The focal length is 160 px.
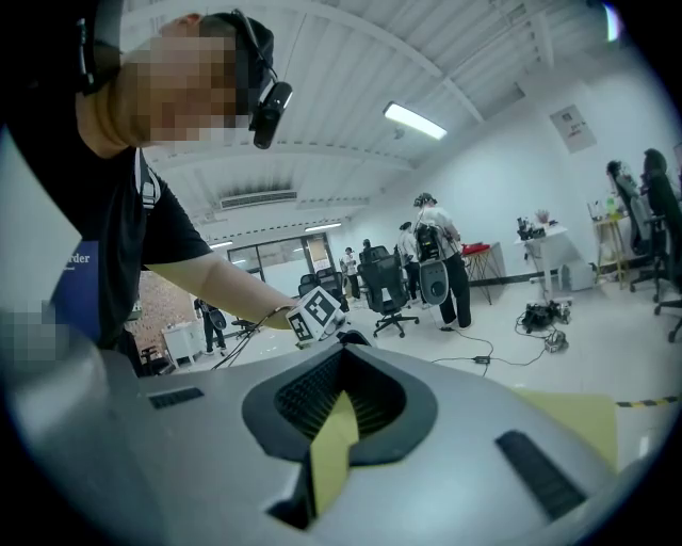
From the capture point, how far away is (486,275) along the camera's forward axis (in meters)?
2.431

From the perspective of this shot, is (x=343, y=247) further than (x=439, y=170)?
Yes

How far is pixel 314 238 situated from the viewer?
470.4 centimetres

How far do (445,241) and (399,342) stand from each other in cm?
123.7

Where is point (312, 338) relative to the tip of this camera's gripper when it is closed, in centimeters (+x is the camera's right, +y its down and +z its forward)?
(-4.6, 7.1, 15.1)

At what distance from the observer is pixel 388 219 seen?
4197 millimetres

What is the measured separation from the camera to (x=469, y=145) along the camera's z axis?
200.6 centimetres

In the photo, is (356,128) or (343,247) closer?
(356,128)

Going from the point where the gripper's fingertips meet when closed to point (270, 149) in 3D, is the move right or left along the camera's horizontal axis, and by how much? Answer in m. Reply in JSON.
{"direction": "left", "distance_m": 0.994}

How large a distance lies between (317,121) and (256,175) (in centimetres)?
137.9

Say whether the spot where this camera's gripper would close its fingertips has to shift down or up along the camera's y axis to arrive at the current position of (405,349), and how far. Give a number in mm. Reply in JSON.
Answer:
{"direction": "down", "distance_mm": 853}

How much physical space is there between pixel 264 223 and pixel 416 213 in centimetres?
394.1

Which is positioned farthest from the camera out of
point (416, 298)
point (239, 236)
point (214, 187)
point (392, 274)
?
point (239, 236)

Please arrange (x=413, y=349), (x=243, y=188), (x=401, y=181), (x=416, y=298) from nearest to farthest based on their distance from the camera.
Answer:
(x=413, y=349) → (x=243, y=188) → (x=416, y=298) → (x=401, y=181)

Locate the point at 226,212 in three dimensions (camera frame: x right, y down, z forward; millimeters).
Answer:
(-2154, -970, 2487)

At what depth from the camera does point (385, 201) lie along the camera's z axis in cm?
412.4

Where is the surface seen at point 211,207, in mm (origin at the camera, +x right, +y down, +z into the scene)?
(-2669, -1174, 2596)

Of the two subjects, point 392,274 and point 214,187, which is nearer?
point 392,274

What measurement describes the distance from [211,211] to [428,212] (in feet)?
12.309

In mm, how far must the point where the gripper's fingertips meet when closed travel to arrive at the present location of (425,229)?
1689

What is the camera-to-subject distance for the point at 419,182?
10.362 ft

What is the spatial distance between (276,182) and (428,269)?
2.966 m

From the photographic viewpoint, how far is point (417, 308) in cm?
256.6

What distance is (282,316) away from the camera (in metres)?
0.319

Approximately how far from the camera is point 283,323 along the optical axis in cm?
32.4

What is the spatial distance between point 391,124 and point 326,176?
62.10 inches

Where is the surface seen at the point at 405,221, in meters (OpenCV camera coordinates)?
(1.504, -1.091, 3.737)
